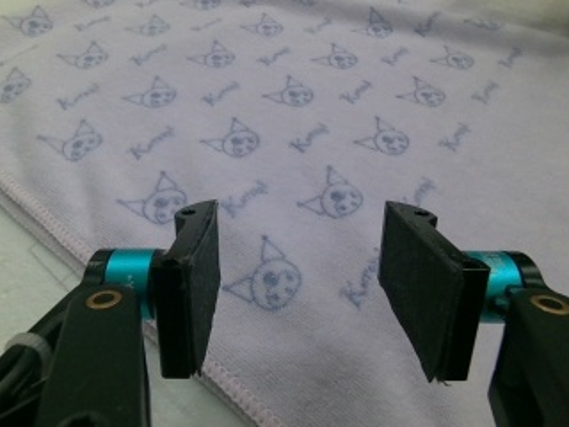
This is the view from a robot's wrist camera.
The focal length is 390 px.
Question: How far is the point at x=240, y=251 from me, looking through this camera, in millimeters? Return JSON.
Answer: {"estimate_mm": 165}

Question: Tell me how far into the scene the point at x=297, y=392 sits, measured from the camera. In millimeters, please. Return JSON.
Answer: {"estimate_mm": 132}

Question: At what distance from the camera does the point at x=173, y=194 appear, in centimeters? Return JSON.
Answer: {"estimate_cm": 18.1}

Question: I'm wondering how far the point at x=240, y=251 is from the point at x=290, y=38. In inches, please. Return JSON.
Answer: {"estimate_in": 7.3}

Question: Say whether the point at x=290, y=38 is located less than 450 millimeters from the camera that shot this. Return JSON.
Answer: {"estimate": true}

